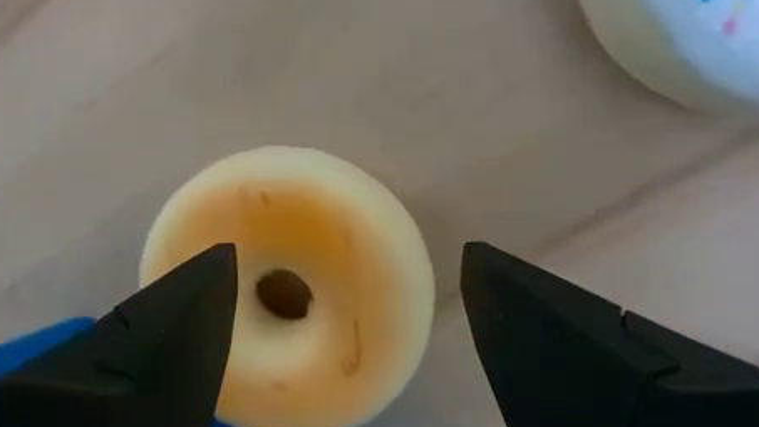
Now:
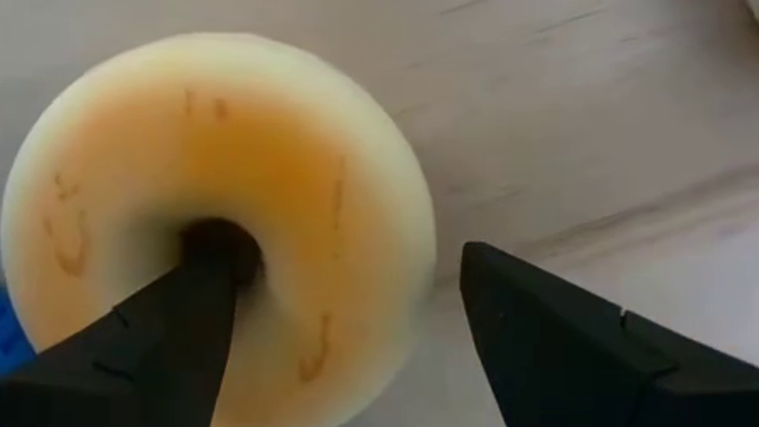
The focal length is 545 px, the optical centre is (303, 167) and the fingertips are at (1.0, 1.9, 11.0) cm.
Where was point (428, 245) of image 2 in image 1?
[426, 272]
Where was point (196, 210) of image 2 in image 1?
[262, 265]
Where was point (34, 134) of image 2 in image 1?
[154, 230]
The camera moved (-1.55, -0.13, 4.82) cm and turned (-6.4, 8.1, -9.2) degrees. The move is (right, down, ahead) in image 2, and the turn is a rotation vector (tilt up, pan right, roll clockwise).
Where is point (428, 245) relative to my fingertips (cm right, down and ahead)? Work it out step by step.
Match in image 1: (426, 272)
Lens distortion: small
Corrected for the turn = (426, 272) rotated by (6.4, -8.1, 9.2) degrees = (333, 220)
Parallax in x = 333 − 428 = -95 px
Pixels from centre = 333 − 303 = 30 px
Depth = (focal length × move right − pixels from centre × move ahead) ÷ parallax = (545 × (-1.55) − 30 × 4.82) ÷ (-95) = (-844.75 − 144.6) ÷ (-95) = -989.35 ÷ (-95) = 10.4 cm
Right of the camera = (x − centre x) × depth ÷ focal length = (428 − 303) × 10.4 ÷ 545 = 2.4 cm
Down from the camera = (y − centre y) × depth ÷ focal length = (245 − 167) × 10.4 ÷ 545 = 1.5 cm
From the fingertips = (right, down, depth) − fingertips = (2.4, 1.5, 10.4) − (1.0, 1.9, 11.0) = (1.4, -0.4, -0.6) cm
Would the fingertips close on that exact spot? yes
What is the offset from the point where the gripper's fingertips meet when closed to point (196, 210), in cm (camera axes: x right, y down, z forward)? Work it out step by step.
Match in image 1: (262, 265)
Lens distortion: small
Corrected for the turn = (262, 265) rotated by (6.4, -8.1, 9.2) degrees = (174, 191)
Parallax in x = 174 − 196 = -22 px
Pixels from centre = 174 − 303 = -129 px
Depth = (focal length × move right − pixels from centre × move ahead) ÷ parallax = (545 × (-1.55) − (-129) × 4.82) ÷ (-22) = (-844.75 − (-621.78)) ÷ (-22) = -222.97 ÷ (-22) = 10.1 cm
Right of the camera = (x − centre x) × depth ÷ focal length = (196 − 303) × 10.1 ÷ 545 = -2.0 cm
Down from the camera = (y − centre y) × depth ÷ focal length = (210 − 167) × 10.1 ÷ 545 = 0.8 cm
From the fingertips = (right, down, depth) − fingertips = (-2.0, 0.8, 10.1) − (1.0, 1.9, 11.0) = (-3.0, -1.1, -0.9) cm
Would the fingertips close on that exact spot? maybe
